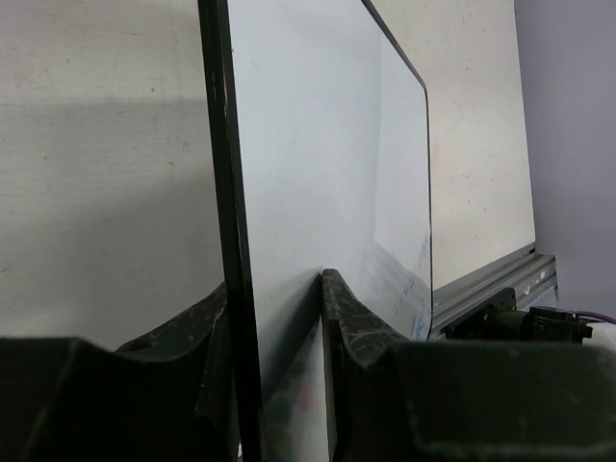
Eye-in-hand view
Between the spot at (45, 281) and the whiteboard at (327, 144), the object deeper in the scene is the spot at (45, 281).
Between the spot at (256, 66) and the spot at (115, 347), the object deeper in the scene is the spot at (256, 66).
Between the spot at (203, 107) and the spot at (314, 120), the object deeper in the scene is the spot at (203, 107).
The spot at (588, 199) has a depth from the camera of 0.676m.
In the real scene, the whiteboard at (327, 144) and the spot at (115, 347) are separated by 0.136m, point to point.
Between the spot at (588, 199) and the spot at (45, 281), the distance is 0.817m.
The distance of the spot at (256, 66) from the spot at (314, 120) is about 0.042m.
